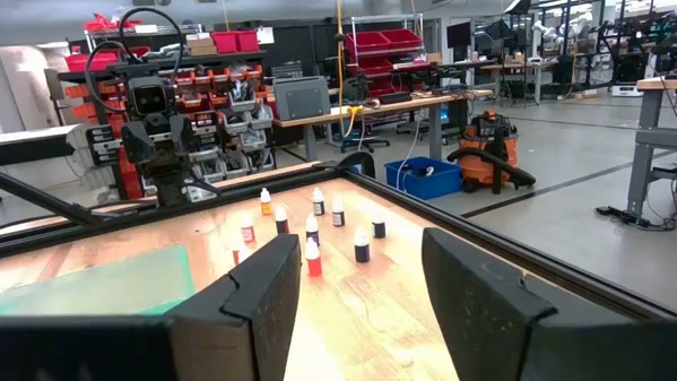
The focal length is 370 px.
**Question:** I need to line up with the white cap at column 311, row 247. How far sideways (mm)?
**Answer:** 31 millimeters to the left

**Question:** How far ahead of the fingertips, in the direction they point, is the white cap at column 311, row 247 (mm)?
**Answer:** 300 millimeters

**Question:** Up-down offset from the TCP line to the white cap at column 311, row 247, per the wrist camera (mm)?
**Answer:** 183 millimeters down

